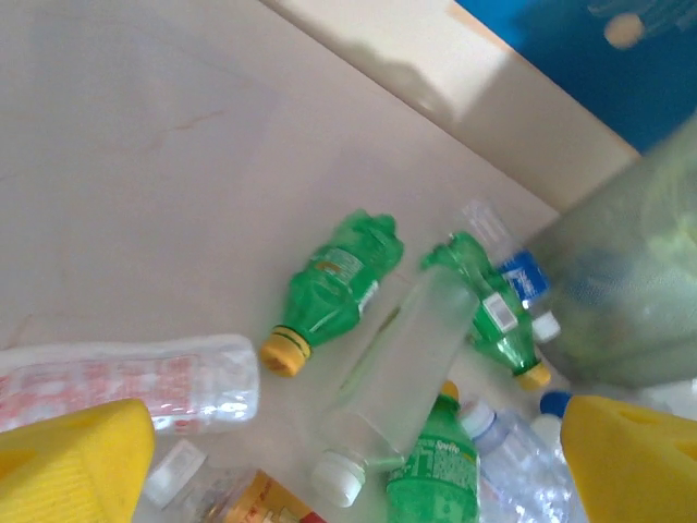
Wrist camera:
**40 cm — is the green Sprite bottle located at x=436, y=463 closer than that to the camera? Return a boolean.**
True

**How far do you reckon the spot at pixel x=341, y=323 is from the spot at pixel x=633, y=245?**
Approximately 28 cm

